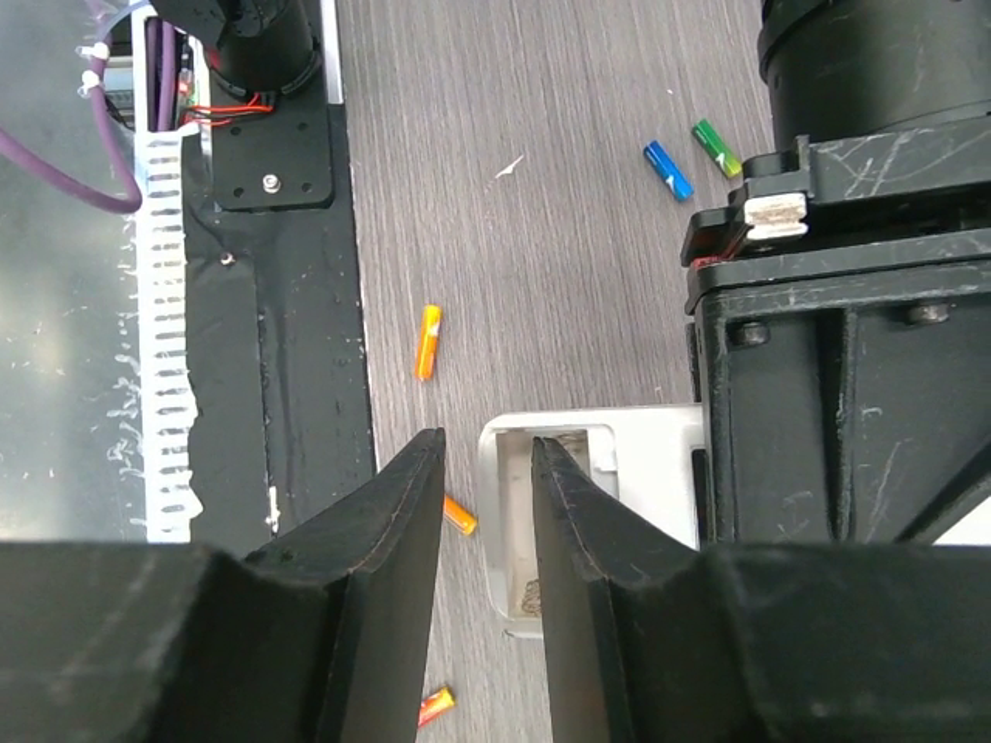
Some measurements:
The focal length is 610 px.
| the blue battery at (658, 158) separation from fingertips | 303 millimetres |
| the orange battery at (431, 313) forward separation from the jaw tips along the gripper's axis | 175 millimetres |
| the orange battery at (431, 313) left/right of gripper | left |
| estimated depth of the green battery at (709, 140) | 393 millimetres |
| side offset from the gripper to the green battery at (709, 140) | 140 millimetres to the right |
